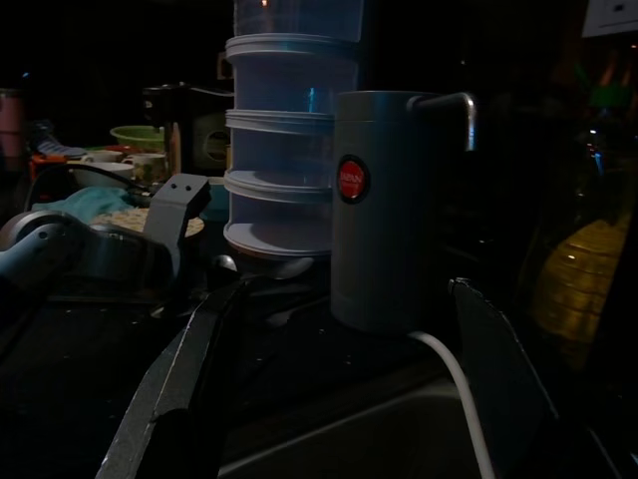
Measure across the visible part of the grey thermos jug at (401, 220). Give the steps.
Physical size ≈ 23.2 cm
Edge pixels: (398, 333), (406, 91)
Size in the image = √((406 − 398)² + (333 − 91)²) = 242 px
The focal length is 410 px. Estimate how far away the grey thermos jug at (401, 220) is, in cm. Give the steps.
Distance = focal length × physical size / size in the image = 410 × 23.2 / 242 = 39.3 cm
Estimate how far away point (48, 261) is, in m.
0.29
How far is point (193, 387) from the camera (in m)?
0.07
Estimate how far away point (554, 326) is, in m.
0.39
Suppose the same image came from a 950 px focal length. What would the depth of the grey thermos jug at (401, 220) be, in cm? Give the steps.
Distance = focal length × physical size / size in the image = 950 × 23.2 / 242 = 91.1 cm
